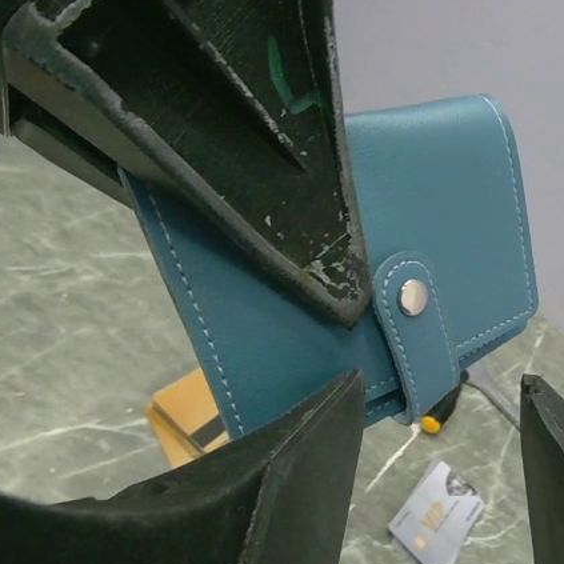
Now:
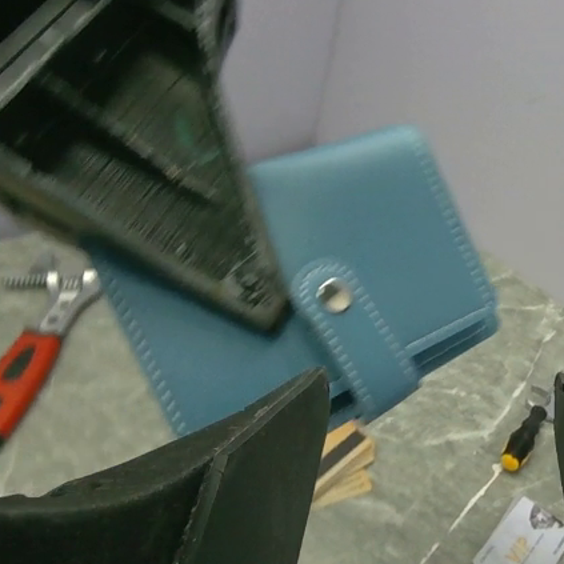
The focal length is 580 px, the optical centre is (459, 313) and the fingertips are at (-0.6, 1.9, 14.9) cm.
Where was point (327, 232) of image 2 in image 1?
[408, 216]
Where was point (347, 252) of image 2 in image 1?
[424, 242]
